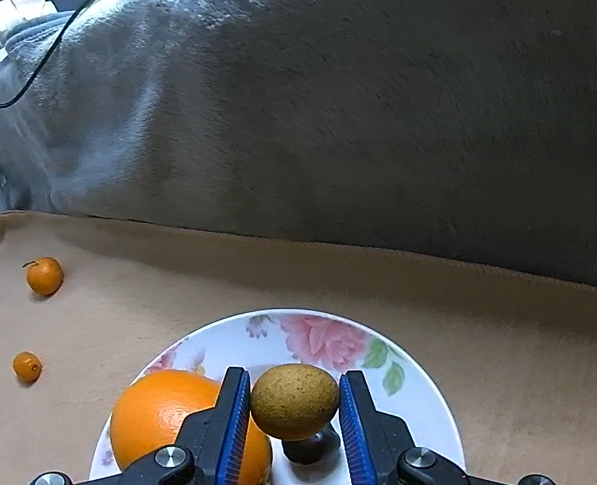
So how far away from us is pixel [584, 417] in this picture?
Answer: 13.9 centimetres or so.
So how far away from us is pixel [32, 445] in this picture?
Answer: 21.7 centimetres or so.
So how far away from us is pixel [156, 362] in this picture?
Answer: 20.0 centimetres or so.
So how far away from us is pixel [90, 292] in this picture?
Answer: 30.6 centimetres or so.
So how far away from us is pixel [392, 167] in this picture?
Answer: 18.0 centimetres or so.
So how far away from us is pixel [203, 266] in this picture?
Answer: 28.1 centimetres or so.
